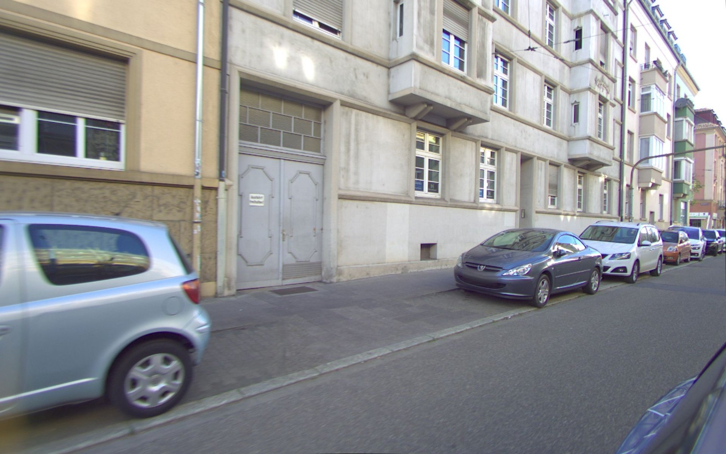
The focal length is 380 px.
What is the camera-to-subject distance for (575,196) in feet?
57.8

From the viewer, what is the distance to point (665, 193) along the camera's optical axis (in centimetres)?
3001

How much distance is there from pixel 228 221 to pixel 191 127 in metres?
1.69

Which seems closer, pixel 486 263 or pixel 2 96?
pixel 2 96

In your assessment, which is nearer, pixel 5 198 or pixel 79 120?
pixel 5 198

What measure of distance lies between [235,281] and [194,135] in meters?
2.60

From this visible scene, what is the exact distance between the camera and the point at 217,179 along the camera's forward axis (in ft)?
21.9

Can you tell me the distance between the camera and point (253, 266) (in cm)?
759

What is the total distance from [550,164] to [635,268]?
627 cm

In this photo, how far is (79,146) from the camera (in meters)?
5.67

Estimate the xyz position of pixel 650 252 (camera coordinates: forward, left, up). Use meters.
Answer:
(11.37, -8.85, -0.85)

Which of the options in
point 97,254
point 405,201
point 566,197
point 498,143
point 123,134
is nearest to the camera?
point 97,254

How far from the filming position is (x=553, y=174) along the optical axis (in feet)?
53.7

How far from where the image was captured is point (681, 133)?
3174 cm

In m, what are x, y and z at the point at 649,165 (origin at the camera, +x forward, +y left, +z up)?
(24.64, -19.11, 3.58)

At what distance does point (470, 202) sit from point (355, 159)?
477cm

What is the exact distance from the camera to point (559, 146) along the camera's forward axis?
16.4 metres

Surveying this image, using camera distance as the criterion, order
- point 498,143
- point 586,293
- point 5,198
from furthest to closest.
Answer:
point 498,143 → point 586,293 → point 5,198

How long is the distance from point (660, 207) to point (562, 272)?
2814cm

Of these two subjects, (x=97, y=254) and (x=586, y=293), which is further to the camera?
(x=586, y=293)

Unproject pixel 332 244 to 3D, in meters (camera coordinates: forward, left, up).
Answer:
(8.49, 0.58, -0.49)

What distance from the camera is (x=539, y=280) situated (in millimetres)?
6918

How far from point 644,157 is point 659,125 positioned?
4.24 m
